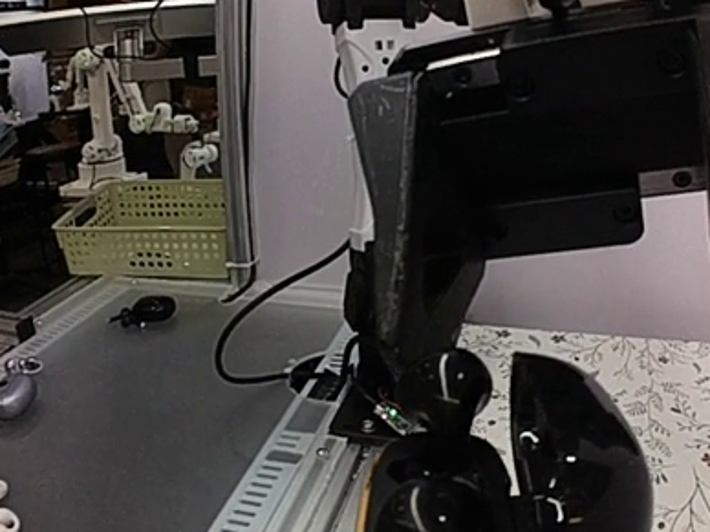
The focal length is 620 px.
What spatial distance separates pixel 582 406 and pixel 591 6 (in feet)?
0.38

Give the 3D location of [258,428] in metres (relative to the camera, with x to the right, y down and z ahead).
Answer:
(-0.086, 0.142, 0.534)

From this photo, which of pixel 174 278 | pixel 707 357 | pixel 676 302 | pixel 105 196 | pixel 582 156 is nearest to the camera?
pixel 582 156

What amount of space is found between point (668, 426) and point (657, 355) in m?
0.14

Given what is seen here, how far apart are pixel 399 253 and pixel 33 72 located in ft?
12.28

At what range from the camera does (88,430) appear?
0.53 metres

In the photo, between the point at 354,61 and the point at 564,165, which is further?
the point at 354,61

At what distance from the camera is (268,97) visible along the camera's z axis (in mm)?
759

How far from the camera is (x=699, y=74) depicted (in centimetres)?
11.8

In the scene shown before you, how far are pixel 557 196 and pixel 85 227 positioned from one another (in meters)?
0.85

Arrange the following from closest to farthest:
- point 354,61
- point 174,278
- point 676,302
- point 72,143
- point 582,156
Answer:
point 582,156, point 354,61, point 676,302, point 174,278, point 72,143

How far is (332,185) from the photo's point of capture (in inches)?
30.59

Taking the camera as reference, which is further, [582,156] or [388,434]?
[388,434]

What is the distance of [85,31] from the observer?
828mm

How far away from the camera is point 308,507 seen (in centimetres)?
43.9

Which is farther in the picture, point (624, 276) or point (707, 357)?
point (624, 276)

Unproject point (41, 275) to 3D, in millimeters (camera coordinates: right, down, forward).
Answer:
(-1675, 43, 3048)

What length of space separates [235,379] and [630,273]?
18.63 inches

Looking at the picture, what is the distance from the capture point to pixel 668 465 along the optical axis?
1.485 ft

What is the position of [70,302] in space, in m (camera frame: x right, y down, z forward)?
(-0.394, 0.048, 0.803)

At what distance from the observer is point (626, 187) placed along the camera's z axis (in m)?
0.16

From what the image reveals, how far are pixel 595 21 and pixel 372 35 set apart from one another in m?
0.37

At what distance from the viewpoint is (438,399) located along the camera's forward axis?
0.342 feet
